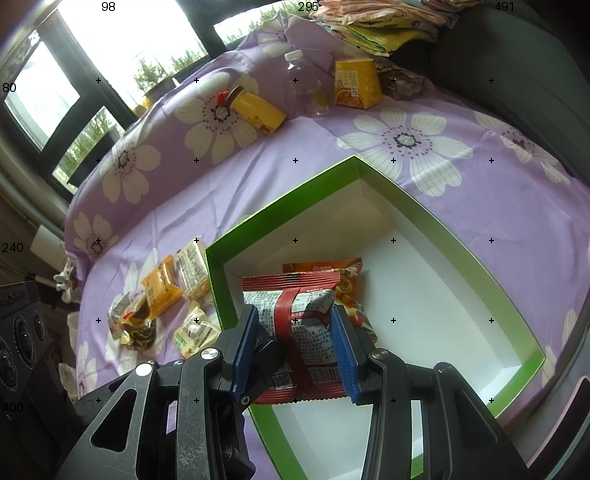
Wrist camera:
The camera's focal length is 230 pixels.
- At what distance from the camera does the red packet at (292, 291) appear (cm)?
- about 13.2cm
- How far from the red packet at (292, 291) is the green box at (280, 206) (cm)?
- about 13.5cm
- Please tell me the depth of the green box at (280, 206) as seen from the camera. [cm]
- about 24.5cm
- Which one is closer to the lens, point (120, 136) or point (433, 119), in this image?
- point (433, 119)
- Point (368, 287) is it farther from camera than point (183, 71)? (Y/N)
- N
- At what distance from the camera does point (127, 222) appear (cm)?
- about 55.2cm
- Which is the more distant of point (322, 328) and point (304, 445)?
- point (304, 445)
